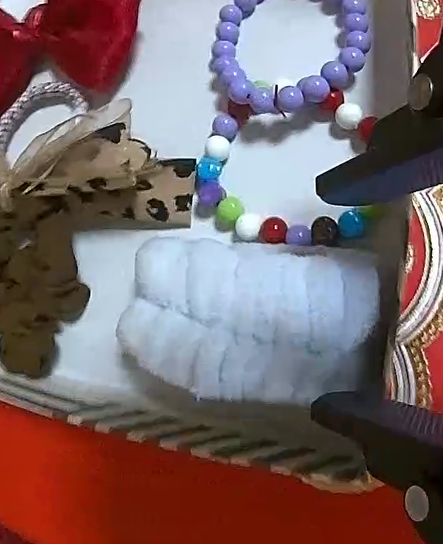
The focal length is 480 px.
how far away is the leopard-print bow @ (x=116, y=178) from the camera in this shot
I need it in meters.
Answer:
0.159
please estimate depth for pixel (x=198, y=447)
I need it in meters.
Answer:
0.139
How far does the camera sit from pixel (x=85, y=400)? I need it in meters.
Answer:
0.170
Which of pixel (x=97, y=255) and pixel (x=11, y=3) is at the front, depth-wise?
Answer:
pixel (x=97, y=255)
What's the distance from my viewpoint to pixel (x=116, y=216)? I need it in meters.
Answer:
0.183
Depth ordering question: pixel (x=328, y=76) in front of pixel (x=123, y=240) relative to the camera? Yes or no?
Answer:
Yes.
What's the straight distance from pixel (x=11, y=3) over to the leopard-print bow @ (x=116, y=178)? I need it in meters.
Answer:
0.169
